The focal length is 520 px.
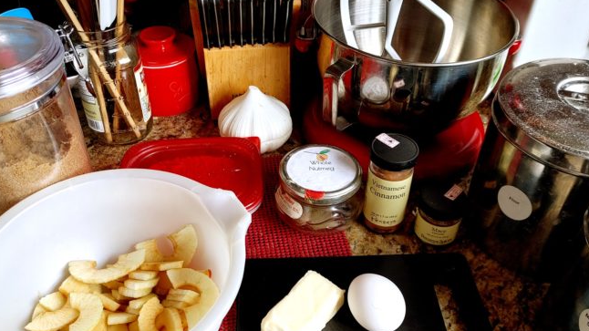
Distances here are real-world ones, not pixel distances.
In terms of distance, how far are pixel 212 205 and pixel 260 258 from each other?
0.13m

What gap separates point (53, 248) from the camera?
61 cm

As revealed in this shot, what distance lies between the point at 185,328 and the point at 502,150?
1.33 ft

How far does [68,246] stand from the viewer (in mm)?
627

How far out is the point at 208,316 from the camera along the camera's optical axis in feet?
1.54

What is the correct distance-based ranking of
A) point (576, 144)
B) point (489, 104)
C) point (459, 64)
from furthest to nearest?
point (489, 104)
point (459, 64)
point (576, 144)

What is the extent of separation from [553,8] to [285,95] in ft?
1.50

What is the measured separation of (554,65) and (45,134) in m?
0.63

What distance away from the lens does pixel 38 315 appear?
57cm

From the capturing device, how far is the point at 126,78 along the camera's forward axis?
0.80 m

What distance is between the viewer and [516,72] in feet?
2.11

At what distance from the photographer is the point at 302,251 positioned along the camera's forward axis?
0.70 meters

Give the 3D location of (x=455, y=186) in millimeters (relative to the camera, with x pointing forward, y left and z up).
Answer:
(692, -214, -28)

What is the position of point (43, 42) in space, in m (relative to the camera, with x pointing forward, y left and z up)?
(0.60, 0.29, 0.14)

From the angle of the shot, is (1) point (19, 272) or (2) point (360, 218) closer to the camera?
(1) point (19, 272)

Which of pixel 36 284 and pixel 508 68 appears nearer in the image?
pixel 36 284

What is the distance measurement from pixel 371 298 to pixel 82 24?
571 millimetres

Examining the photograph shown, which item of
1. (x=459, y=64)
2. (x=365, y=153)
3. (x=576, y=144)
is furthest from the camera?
(x=365, y=153)

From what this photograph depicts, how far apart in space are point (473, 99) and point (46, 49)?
54 centimetres

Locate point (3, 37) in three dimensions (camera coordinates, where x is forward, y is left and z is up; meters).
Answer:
(0.62, 0.34, 0.15)

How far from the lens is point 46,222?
60 cm

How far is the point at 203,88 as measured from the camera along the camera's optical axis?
3.19ft

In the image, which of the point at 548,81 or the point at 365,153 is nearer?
the point at 548,81
